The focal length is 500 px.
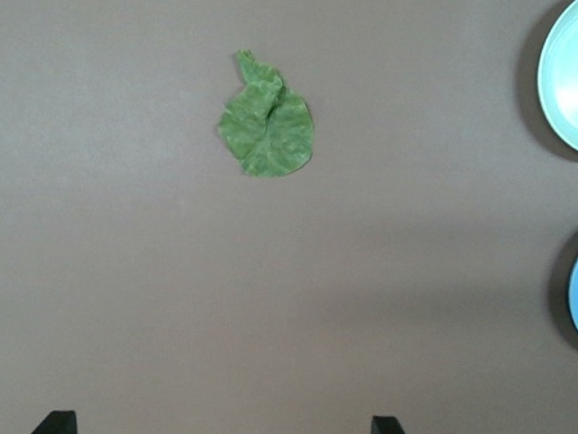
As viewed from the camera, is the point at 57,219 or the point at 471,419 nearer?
the point at 57,219

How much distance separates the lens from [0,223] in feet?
1.986

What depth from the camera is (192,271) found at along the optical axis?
0.621 meters

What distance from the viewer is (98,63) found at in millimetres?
592

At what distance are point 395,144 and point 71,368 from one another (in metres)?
0.503

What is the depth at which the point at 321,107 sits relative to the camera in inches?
23.95

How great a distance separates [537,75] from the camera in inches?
24.08

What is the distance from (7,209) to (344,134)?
1.405 ft

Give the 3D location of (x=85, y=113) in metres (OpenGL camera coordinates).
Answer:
(-0.246, 0.125, -0.597)

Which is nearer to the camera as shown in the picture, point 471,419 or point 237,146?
point 237,146

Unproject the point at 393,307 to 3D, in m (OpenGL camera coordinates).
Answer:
(0.131, -0.115, -0.635)

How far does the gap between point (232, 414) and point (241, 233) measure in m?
0.241

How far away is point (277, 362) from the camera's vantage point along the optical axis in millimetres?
637

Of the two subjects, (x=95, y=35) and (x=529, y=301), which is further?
(x=529, y=301)

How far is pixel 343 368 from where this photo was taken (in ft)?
2.102

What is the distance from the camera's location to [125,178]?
60.7 centimetres

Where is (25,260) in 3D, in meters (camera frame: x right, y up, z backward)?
(-0.336, -0.055, -0.611)

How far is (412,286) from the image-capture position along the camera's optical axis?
63.4 cm

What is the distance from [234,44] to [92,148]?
213 millimetres

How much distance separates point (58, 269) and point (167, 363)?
18.5 cm

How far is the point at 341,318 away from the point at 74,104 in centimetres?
42.2
